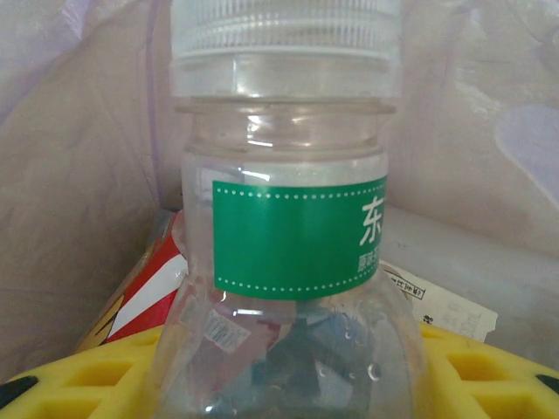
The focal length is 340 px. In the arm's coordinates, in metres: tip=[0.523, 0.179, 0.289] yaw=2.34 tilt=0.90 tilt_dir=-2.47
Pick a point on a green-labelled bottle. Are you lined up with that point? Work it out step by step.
Green-labelled bottle: at (293, 236)
Where the gripper would land if it went straight down: (284, 338)
Gap right in the picture ≈ -0.002 m
Gap up in the picture ≈ 0.015 m
Picture right, in the arm's axes = (cos(yaw), sin(yaw)) = (cos(2.34), sin(2.34)) = (-0.696, 0.718)
Picture up, in the arm's axes = (-sin(yaw), cos(yaw)) = (-0.718, -0.696)
Move = gap right * picture right + gap up * picture up = -0.002 * (-0.696, 0.718) + 0.015 * (-0.718, -0.696) = (-0.009, -0.012) m
Goal = tip + move = (0.523, 0.179) + (-0.009, -0.012) = (0.514, 0.167) m
Length of the move = sqrt((-0.009)^2 + (-0.012)^2) = 0.015 m
Lined up (within 0.02 m)? 0.015 < 0.02, so yes
